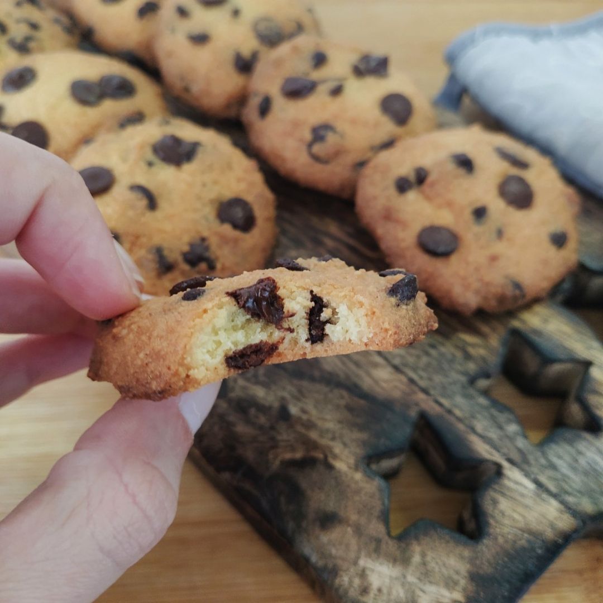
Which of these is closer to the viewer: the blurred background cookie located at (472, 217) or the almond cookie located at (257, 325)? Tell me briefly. Going with the almond cookie.
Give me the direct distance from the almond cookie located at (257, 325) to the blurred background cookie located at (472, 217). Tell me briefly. Roughly 8.9 centimetres.
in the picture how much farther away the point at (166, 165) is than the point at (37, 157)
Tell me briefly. Just about 6.0 centimetres.
